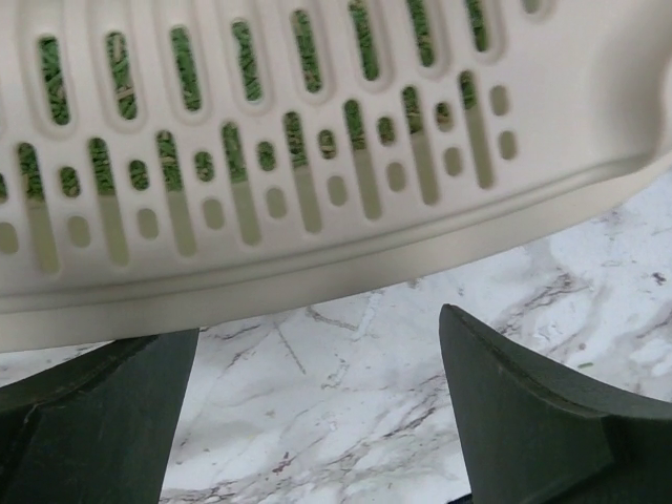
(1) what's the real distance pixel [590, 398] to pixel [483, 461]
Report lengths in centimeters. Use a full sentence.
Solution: Going straight from pixel [590, 398] to pixel [483, 461] covers 4.2 cm.
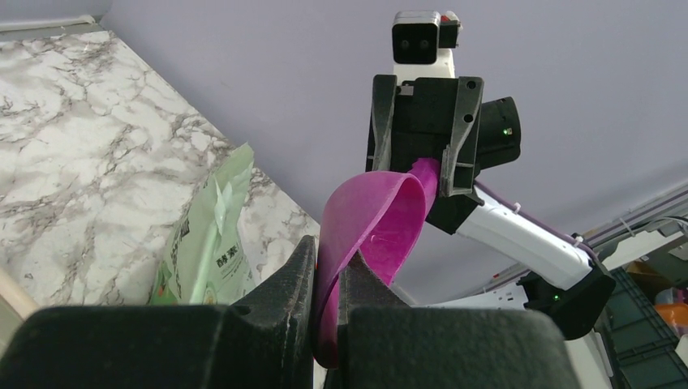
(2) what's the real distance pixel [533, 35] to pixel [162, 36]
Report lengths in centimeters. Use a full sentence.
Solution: Going straight from pixel [533, 35] to pixel [162, 36] covers 71.4 cm.
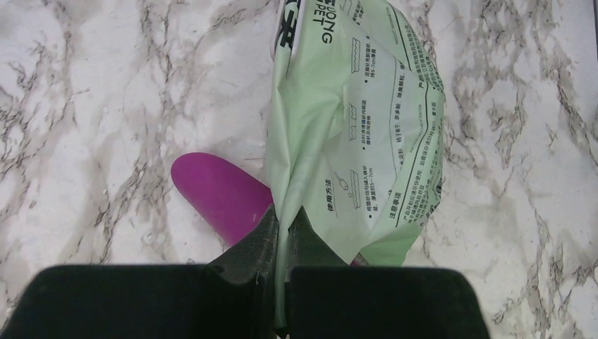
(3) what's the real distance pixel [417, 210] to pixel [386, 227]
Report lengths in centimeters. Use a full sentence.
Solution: Going straight from pixel [417, 210] to pixel [386, 227] covers 2.5 cm.
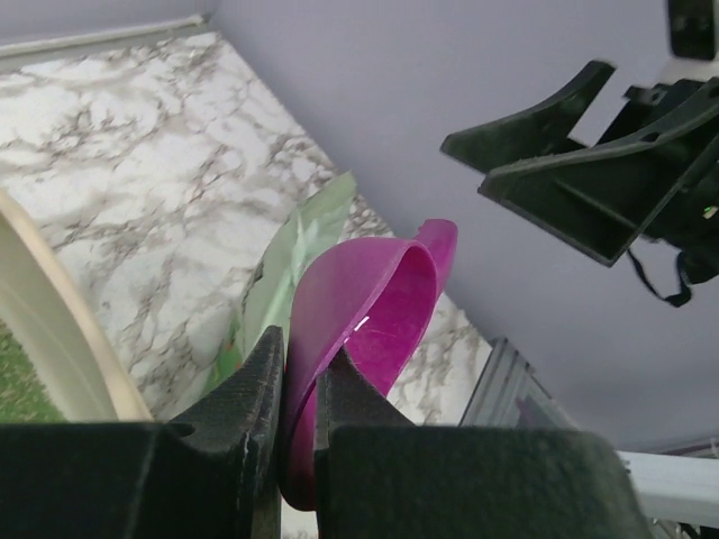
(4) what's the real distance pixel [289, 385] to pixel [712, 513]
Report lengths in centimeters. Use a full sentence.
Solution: Going straight from pixel [289, 385] to pixel [712, 513] covers 54.0 cm.
